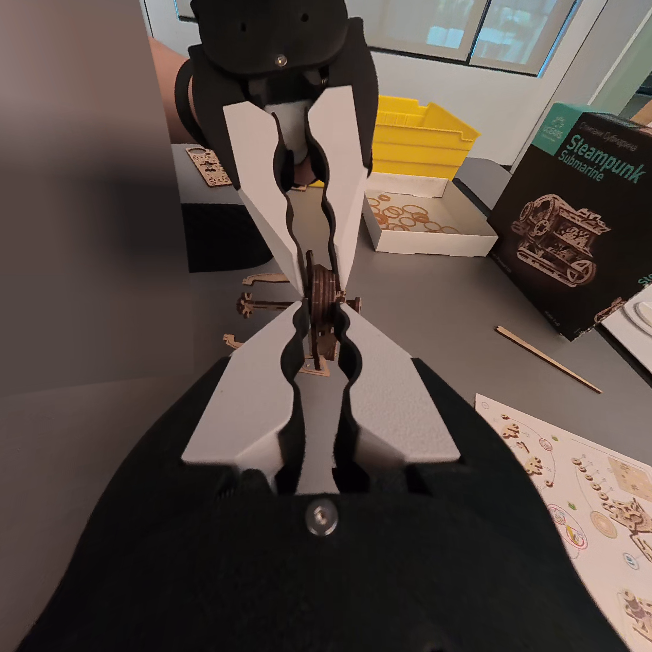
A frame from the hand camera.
Q1. Is the spot at (173, 112) nearer the camera than the spot at (521, 96) is?
A1. yes

Q2. How much distance separates the camera from the spot at (443, 183) (cm)? Leave out the unit.
A2. 48.9

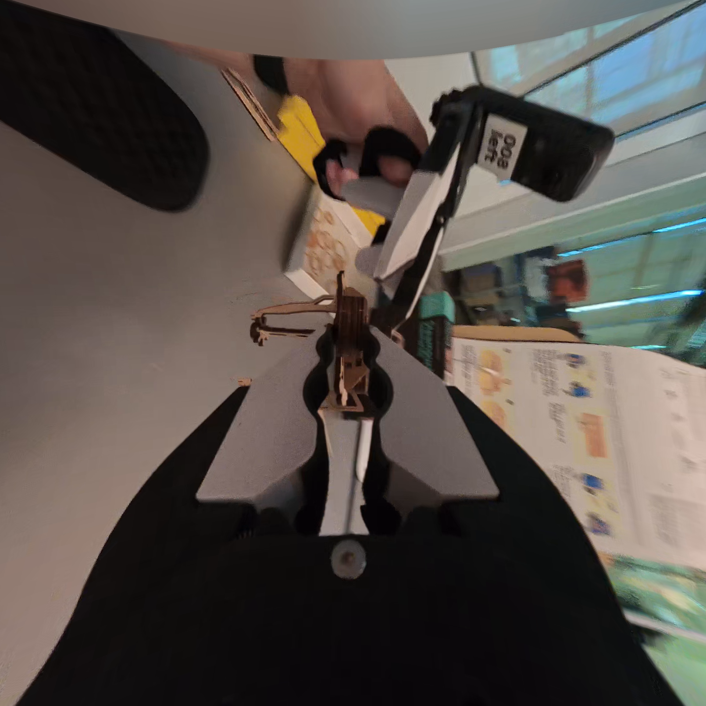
Q3. Is the spot at (387, 398) nearer the camera than the spot at (673, 312) is?
A3. yes

Q4. How much distance separates the camera from the spot at (621, 127) (cm)? Leave out the unit.
A4. 248.8

